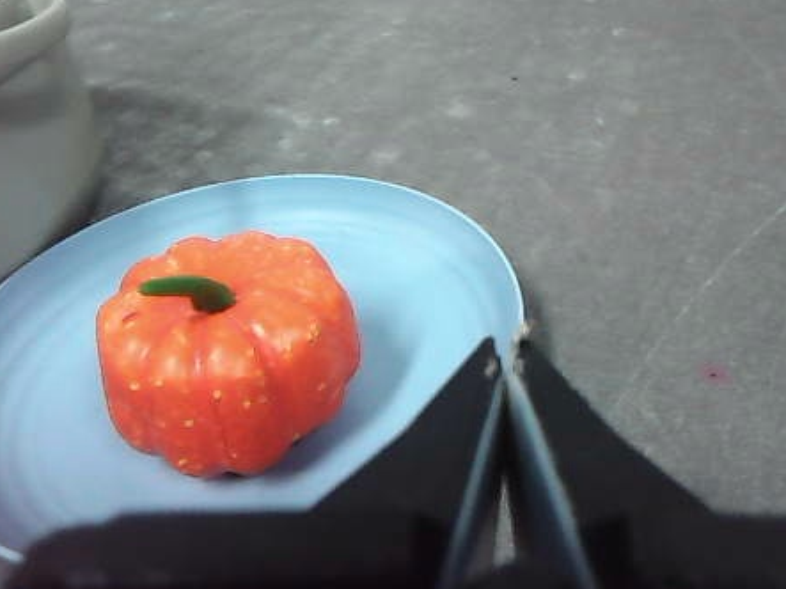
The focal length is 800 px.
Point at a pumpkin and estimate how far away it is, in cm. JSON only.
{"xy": [231, 353], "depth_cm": 23.2}
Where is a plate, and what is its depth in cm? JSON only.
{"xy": [403, 242], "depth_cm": 35.0}
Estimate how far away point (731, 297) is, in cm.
33.0
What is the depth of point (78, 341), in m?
0.307
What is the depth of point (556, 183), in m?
0.406
